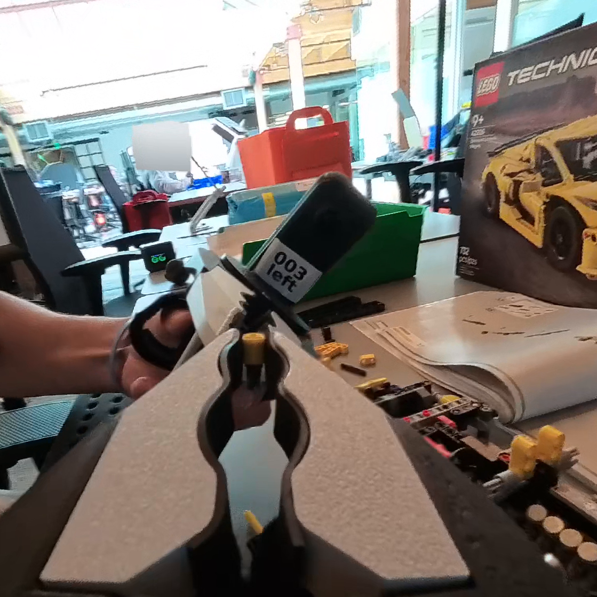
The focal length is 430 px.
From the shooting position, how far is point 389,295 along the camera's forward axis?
644mm

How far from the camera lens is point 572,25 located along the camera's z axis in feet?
4.603

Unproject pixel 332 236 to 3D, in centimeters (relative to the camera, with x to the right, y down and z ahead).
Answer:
(1.9, -3.5, 28.8)

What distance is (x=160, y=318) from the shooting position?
0.228 metres

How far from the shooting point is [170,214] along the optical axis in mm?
3462

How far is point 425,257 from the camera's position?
32.10 inches

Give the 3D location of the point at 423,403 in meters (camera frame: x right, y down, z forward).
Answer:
(0.091, 0.081, 0.317)

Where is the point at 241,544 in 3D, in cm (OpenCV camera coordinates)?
(-3.3, 14.5, 22.7)

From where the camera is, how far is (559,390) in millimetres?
309

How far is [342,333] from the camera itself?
1.728 feet

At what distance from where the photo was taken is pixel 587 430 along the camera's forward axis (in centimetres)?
29.5

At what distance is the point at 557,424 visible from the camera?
30.4cm
